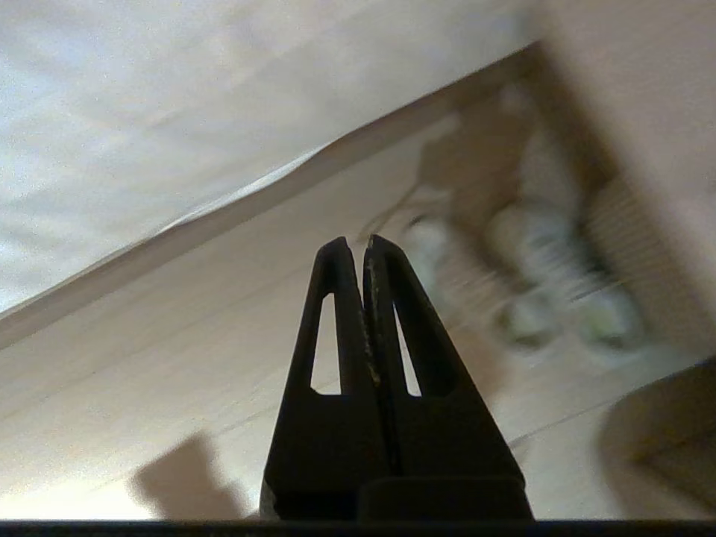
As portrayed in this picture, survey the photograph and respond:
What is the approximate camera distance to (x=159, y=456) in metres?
0.81

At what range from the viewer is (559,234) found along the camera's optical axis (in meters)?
0.77

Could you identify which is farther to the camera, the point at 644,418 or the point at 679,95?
the point at 644,418

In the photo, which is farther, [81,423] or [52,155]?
[81,423]

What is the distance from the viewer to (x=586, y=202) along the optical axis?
0.79 metres

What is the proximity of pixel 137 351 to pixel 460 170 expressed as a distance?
0.65 meters

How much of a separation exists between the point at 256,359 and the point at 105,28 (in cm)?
59.6

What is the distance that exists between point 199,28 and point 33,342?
0.81m

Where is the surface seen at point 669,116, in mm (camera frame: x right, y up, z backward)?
(197, 97, -318)

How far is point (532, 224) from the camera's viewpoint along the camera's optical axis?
781 mm

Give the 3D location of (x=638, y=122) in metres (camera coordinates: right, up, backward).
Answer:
(0.179, 0.094, -0.322)

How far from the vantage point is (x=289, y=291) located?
2.703ft

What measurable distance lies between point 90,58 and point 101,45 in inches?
0.44

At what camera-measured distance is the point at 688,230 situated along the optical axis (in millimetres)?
307

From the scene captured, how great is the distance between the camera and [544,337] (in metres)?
0.80

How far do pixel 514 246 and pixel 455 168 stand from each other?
161mm

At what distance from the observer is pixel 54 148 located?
1.104ft

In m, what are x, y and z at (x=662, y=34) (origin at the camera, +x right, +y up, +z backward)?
(0.197, 0.152, -0.326)

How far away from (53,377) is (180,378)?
255mm

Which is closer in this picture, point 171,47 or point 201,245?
point 171,47

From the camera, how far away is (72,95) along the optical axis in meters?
0.32
